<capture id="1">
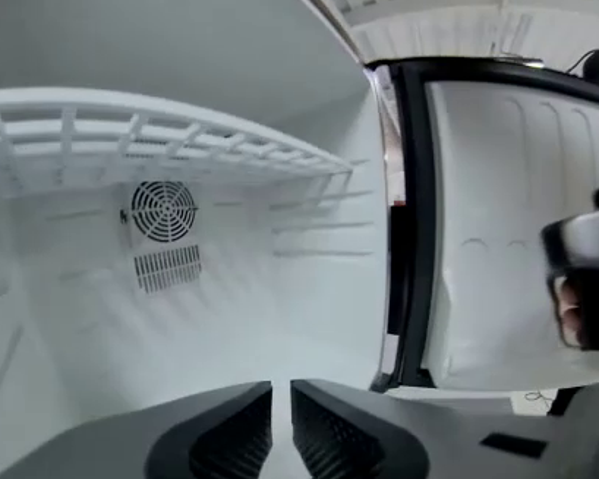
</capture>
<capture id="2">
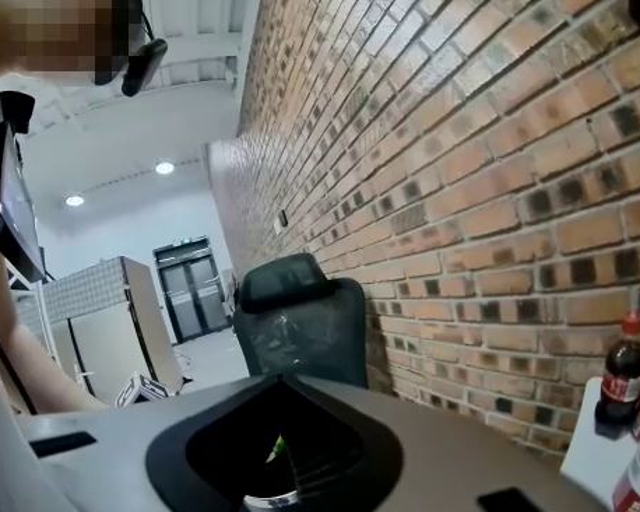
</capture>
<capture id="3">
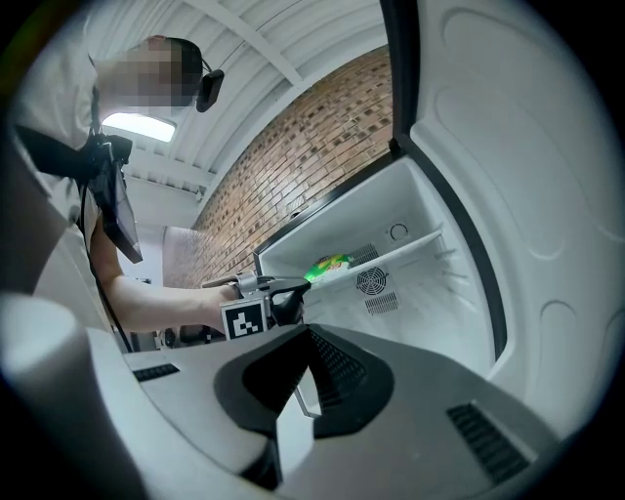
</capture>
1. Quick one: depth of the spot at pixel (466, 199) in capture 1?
Approx. 229 mm
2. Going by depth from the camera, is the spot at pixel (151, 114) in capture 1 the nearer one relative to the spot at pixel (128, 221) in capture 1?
Yes
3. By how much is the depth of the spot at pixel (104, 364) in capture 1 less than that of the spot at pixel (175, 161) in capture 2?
4873 mm
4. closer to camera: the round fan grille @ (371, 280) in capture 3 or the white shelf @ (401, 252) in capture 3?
The white shelf
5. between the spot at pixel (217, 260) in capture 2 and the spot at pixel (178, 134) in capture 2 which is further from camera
The spot at pixel (217, 260) in capture 2
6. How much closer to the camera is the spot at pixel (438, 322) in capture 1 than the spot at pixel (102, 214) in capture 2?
3803 mm
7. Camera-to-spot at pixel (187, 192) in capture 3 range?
Approx. 1689 mm
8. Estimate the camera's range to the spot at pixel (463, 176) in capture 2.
Approx. 378 mm
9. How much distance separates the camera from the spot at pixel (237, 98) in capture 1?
Approx. 254 mm
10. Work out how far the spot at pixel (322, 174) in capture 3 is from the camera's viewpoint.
Approx. 686 mm
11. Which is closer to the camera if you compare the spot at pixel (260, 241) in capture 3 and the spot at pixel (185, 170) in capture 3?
The spot at pixel (260, 241) in capture 3
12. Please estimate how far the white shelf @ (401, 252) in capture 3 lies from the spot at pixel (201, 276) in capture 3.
Approx. 1896 mm
